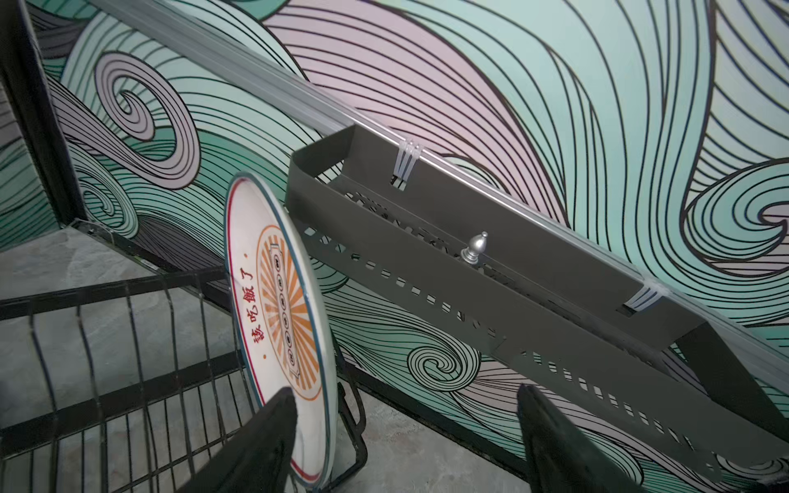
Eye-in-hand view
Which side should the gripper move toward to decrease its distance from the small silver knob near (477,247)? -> right
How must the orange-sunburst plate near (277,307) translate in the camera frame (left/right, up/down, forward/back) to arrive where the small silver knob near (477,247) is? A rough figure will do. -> right: 15 cm; up: 4 cm; forward: 1 cm
